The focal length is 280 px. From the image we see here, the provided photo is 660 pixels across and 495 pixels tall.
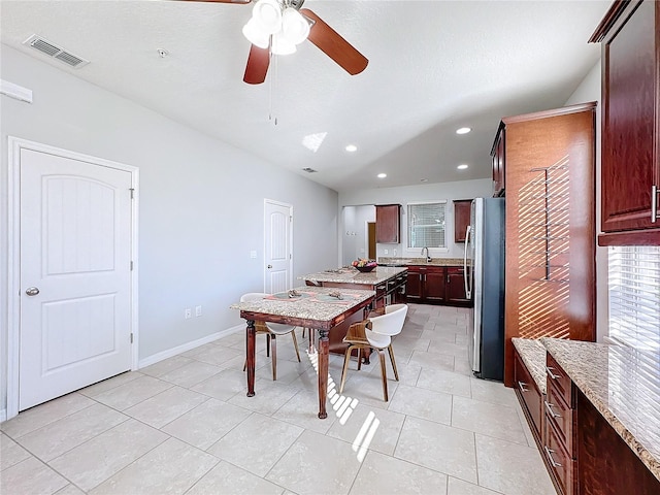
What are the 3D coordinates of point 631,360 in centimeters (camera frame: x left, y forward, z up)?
(-148, 136, -55)

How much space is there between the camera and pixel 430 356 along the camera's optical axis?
326cm

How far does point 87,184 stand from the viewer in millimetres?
2543

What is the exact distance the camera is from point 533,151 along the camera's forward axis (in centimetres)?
240

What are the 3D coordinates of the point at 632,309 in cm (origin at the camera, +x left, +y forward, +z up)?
(-190, 175, -39)

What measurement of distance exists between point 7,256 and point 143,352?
1444mm

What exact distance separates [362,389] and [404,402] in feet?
1.29

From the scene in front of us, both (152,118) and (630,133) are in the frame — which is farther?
(152,118)

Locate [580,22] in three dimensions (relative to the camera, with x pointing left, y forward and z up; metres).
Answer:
(-1.59, 1.78, 1.43)

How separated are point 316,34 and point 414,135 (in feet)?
8.25

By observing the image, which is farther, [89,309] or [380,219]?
[380,219]

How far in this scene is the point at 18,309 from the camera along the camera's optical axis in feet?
7.07

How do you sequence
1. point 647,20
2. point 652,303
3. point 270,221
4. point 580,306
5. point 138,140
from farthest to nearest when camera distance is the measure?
point 270,221 > point 138,140 > point 580,306 > point 652,303 > point 647,20

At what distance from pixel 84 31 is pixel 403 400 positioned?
11.9 feet

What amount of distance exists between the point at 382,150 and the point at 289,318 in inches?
123

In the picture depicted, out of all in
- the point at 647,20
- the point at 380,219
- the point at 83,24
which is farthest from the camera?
the point at 380,219

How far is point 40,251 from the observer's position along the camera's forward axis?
7.46ft

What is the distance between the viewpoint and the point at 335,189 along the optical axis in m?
7.18

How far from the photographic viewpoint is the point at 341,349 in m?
3.20

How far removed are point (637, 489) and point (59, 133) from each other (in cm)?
409

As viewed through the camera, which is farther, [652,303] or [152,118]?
[152,118]

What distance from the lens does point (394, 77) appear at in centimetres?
240

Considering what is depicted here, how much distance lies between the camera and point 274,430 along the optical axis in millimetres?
1946
